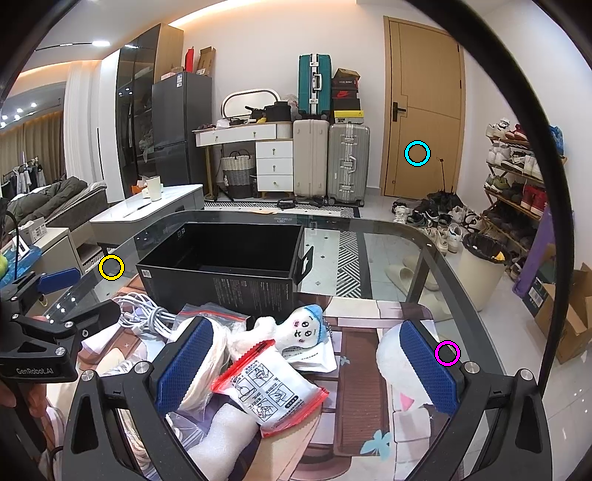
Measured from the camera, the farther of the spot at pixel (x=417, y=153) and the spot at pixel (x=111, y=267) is the spot at pixel (x=417, y=153).
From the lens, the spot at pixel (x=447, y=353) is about 0.07 m away.
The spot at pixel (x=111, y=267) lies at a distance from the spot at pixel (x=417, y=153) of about 2.55 m.
